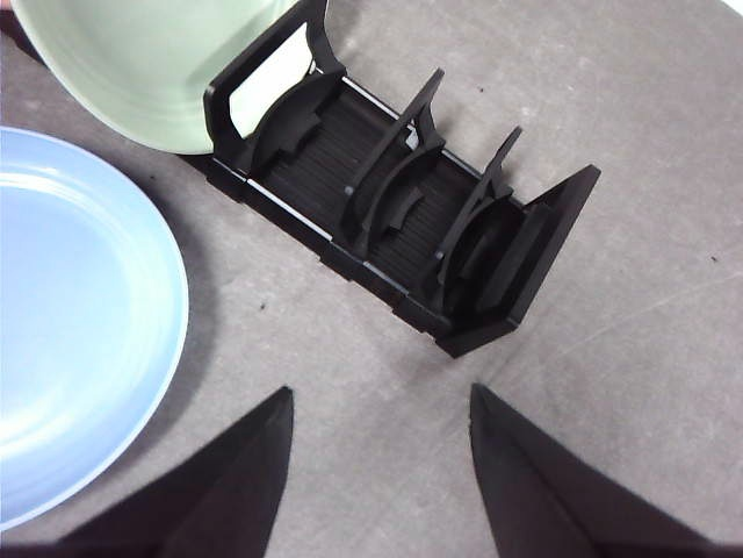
The end effector points straight at the black rack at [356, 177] after shifting 0.013 metres left and 0.024 metres up.
Ignoring sideways offset, the black rack is ahead of the fingertips along the approach axis by 0.160 metres.
Measured against the claw, the blue plate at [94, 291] lies left.
Along the gripper's pointing direction, the blue plate lies ahead of the fingertips by 0.155 metres.
